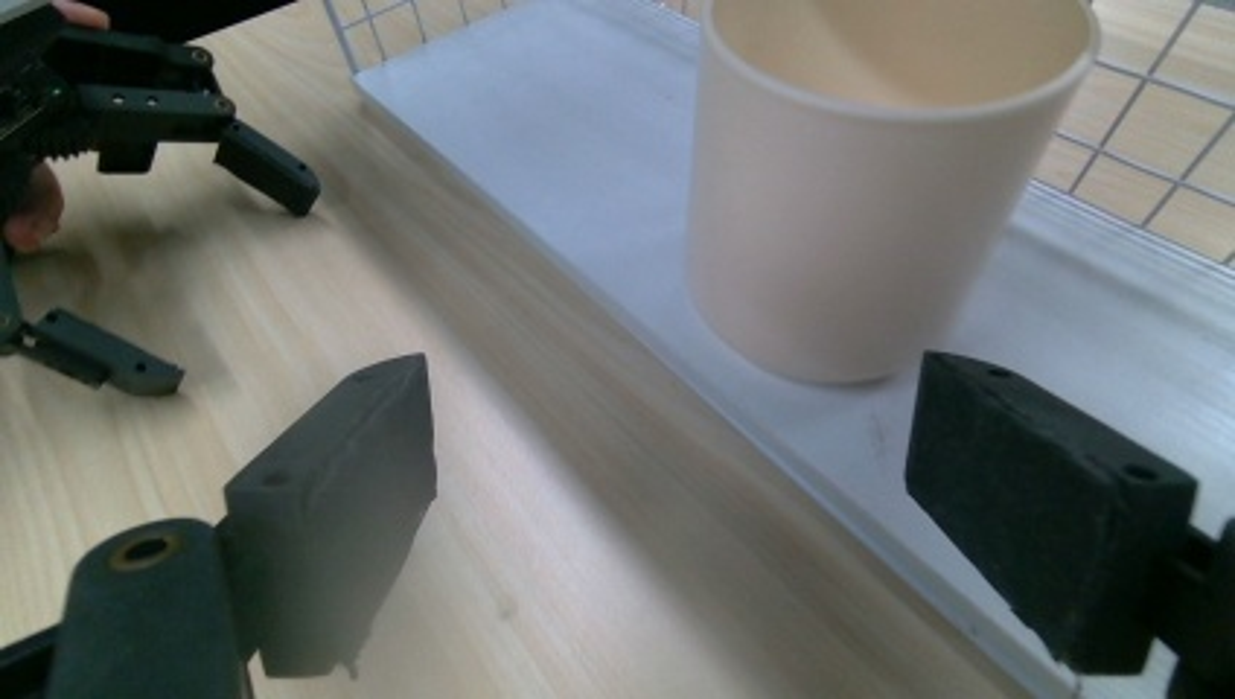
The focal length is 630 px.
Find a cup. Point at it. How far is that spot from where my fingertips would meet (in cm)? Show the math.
Where the fingertips would meet: pixel (666, 397), depth ≈ 11.2 cm
Cup: pixel (817, 132), depth ≈ 12.2 cm
Ahead = object depth − fingertip depth = 12.2 − 11.2 = 1.0 cm
Right of the fingertips ≈ 3.0 cm
Down from the fingertips ≈ -5.0 cm
Distance = √(ahead² + right² + down²) = √(1.0² + 3.0² + (-5.0)²) = 5.9 cm
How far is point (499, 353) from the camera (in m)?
0.221
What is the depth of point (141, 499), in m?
0.196
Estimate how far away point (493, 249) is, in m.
0.255
